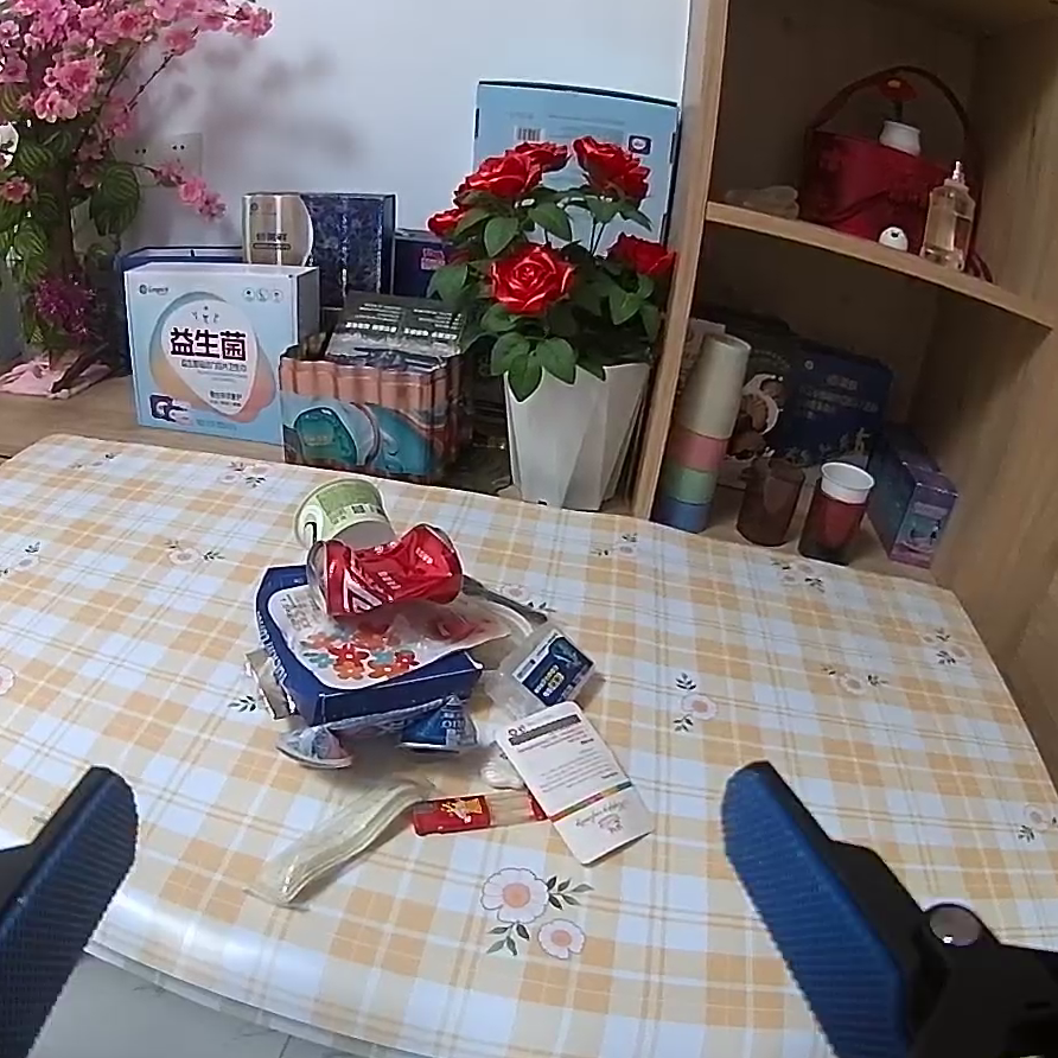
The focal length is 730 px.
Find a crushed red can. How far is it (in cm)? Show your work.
Position in the image: (392, 577)
Endpoints: (321, 584), (460, 559)
Span in the image = √((460 - 321)² + (584 - 559)²) = 141 px
True span ≈ 9.8 cm
Distance from the camera = focal length · true span / span in the image = 730 · 9.8 / 141 = 50.7 cm
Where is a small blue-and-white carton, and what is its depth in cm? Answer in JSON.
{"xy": [552, 671], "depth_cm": 51.8}
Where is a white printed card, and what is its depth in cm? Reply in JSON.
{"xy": [581, 784], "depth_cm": 44.7}
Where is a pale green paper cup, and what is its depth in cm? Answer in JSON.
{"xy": [341, 511], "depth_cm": 61.5}
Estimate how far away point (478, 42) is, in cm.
85.5
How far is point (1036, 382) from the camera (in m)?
0.57
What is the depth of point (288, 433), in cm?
87.5
